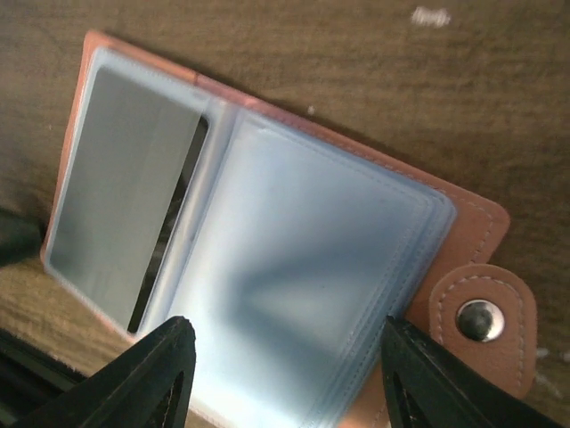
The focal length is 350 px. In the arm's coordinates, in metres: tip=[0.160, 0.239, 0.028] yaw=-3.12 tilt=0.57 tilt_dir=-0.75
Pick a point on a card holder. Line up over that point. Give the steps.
Card holder: pixel (305, 236)
Spot straight below the gripper: (299, 329)
Error right in the image ≈ 0.002 m
Error up in the image ≈ 0.028 m
Image right, in the arm's axes = (cos(yaw), sin(yaw)) = (cos(-3.12), sin(-3.12)) = (-1.000, -0.022)
Image up, in the arm's axes = (-sin(yaw), cos(yaw)) = (0.022, -1.000)
Move = error right * image right + error up * image up = 0.002 * (-1.000, -0.022) + 0.028 * (0.022, -1.000) = (-0.001, -0.028) m
Target = tip + move = (0.160, 0.239) + (-0.001, -0.028) = (0.159, 0.211) m
Distance to move = sqrt((-0.001)^2 + (-0.028)^2) = 0.028 m
Lined up before moving (within 0.02 m)? 0.028 >= 0.02, so no
